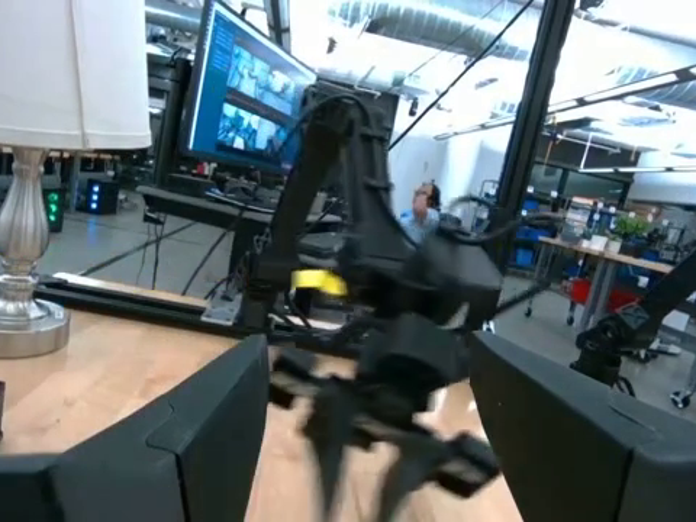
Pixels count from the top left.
What's the depth of the surface at (x=416, y=31) in this frame? No need to be exact. Don't use digits. one hundred seventy-six inches
Could you check which is nearer to the camera, the surface at (x=196, y=415) or the surface at (x=364, y=290)? the surface at (x=196, y=415)
What's the range from the camera to the surface at (x=540, y=32)? No need to be exact. Don't use digits. twenty-eight inches
please estimate depth for the surface at (x=132, y=290)
No need to be exact. Don't use digits. thirty-two inches
For this image, determine the depth of the surface at (x=126, y=353). No need to be exact. Don't use digits. twenty-three inches
The surface at (x=5, y=244) is how far from the camera? No need to be exact. Don't use digits. twenty inches
